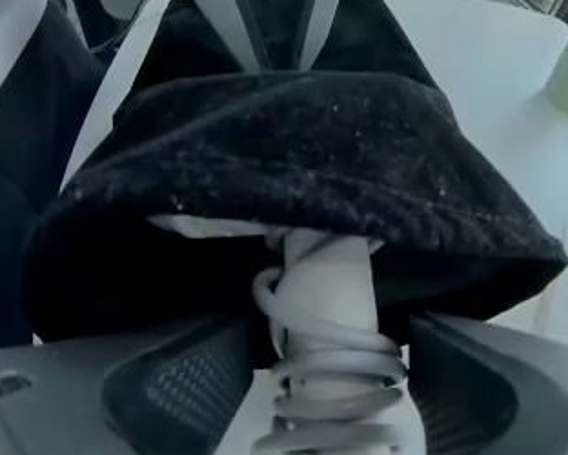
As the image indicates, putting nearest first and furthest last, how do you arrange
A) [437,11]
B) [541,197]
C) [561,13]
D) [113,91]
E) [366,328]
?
[366,328] → [541,197] → [113,91] → [437,11] → [561,13]

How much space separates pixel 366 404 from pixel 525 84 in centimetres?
32.1

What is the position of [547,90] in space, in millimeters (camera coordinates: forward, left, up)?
(185, -273, 134)

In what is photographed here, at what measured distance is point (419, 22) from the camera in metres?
0.23

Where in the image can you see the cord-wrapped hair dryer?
(332, 301)

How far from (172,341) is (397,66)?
234mm

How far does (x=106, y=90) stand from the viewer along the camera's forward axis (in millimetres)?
203

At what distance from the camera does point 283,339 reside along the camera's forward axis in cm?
8.9

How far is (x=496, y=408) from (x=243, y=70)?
199mm

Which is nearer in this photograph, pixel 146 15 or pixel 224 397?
pixel 224 397

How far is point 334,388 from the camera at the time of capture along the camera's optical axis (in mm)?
77

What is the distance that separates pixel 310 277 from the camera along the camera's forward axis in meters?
0.09

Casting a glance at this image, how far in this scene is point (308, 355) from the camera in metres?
0.08

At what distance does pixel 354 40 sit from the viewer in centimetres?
20.4

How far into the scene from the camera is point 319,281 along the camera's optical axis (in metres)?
0.09

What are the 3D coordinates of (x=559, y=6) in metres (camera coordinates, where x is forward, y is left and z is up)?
(1.268, -2.586, 2.017)

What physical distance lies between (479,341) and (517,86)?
28.5 cm

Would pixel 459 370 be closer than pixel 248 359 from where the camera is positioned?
Yes
